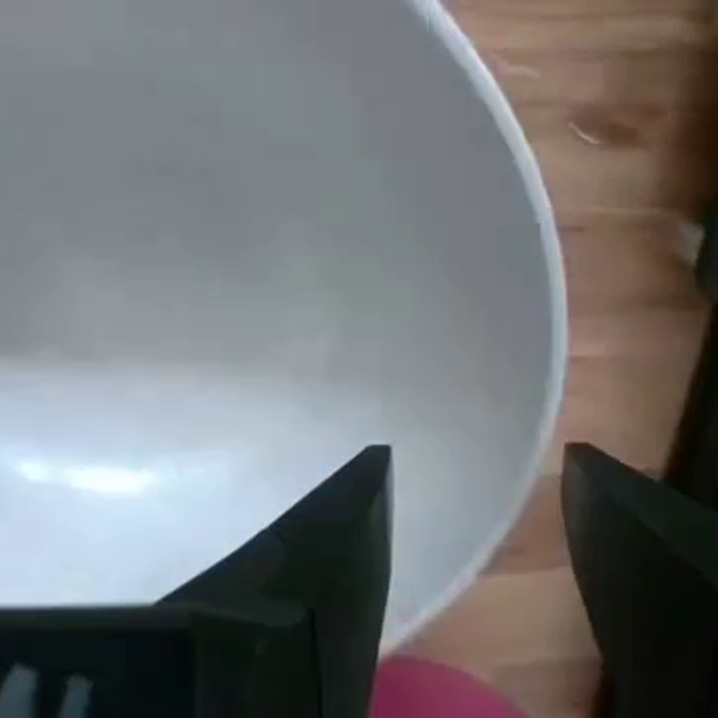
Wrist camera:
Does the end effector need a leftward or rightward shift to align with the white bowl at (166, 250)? left
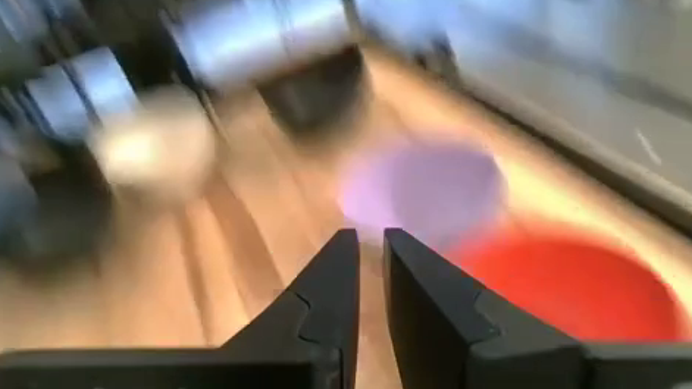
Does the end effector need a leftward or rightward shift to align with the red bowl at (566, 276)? right
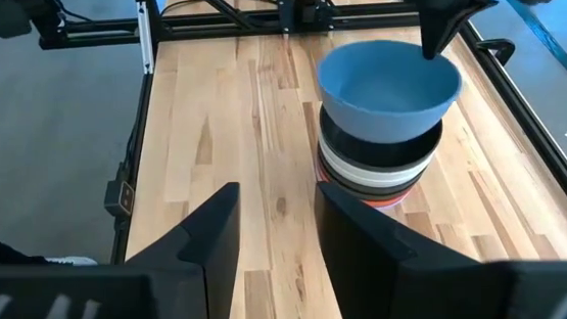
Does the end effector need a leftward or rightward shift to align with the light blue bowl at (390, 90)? right
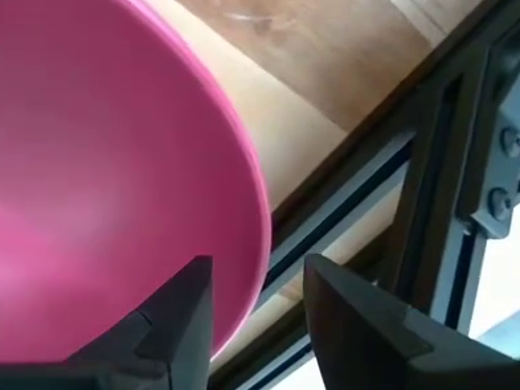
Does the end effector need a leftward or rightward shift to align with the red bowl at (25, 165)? left
